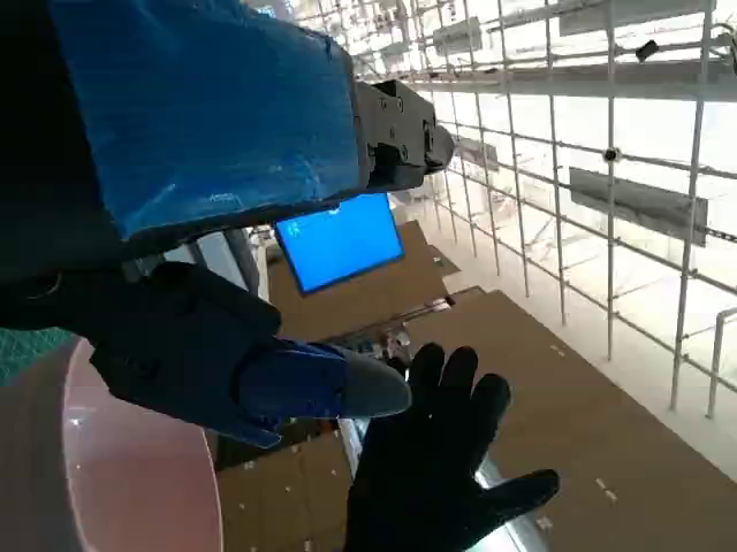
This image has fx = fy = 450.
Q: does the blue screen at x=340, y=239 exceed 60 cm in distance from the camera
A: Yes
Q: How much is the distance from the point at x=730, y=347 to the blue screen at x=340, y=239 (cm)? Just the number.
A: 269.3
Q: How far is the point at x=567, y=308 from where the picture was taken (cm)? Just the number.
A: 395.9
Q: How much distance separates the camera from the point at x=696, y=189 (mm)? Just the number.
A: 2578
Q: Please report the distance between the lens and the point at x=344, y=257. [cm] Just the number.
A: 137.4
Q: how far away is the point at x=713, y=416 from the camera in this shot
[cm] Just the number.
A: 273.6
